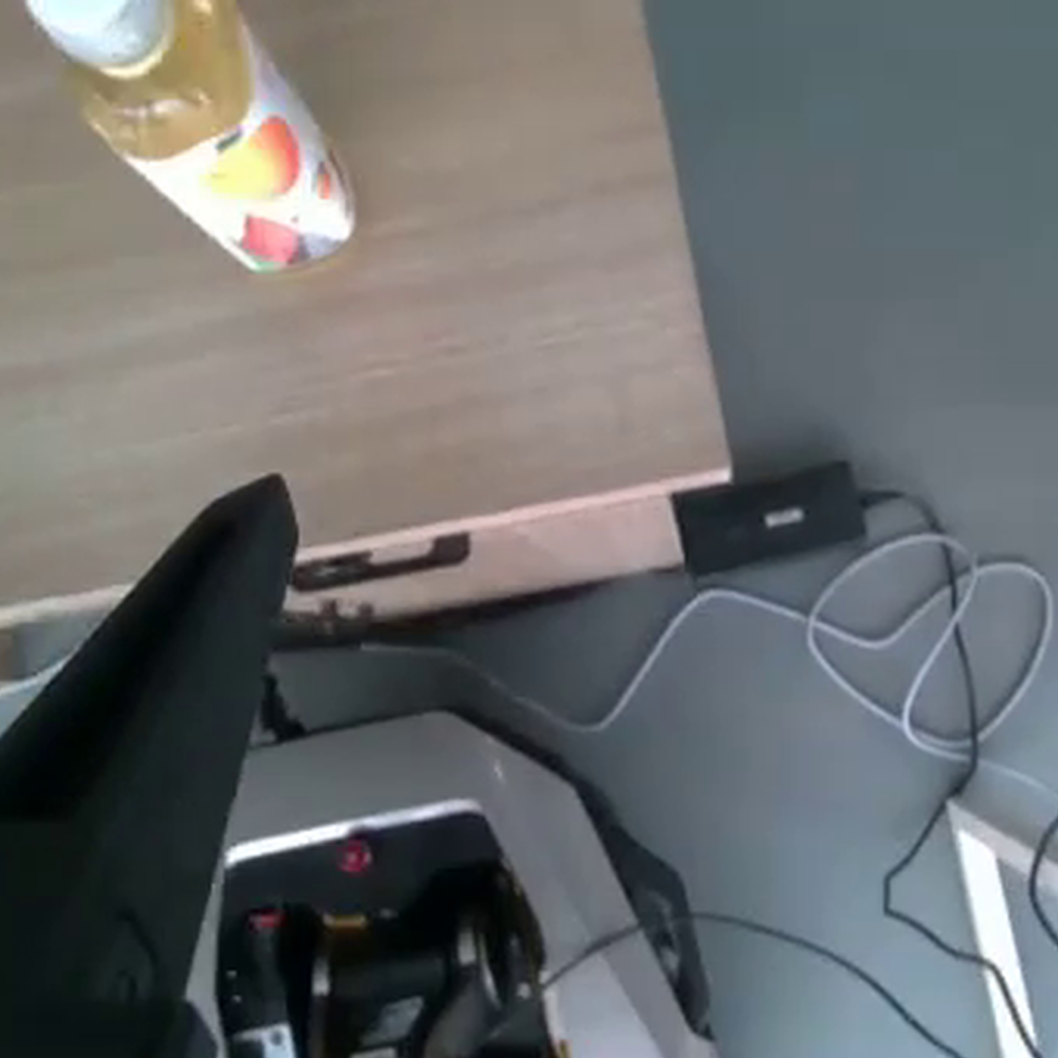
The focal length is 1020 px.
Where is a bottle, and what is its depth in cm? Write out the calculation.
Pixel: (191, 104)
Opposite edges: (127, 163), (271, 64)
Span in the image = sqrt((271 - 127)**2 + (163 - 64)**2) = 175 px
Actual span ~ 6.4 cm
Distance from the camera = focal length * actual span / span in the image = 1020 * 6.4 / 175 = 37.3 cm
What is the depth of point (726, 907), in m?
1.18
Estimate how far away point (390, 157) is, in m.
0.48
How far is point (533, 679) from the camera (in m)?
1.21
